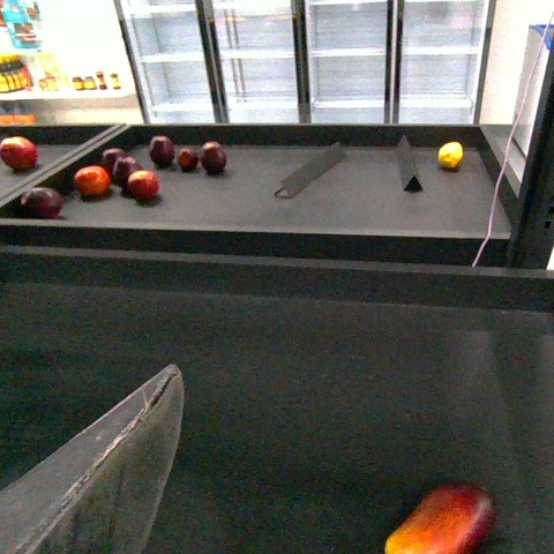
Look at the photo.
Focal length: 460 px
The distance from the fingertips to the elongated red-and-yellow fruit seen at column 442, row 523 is 402 mm.
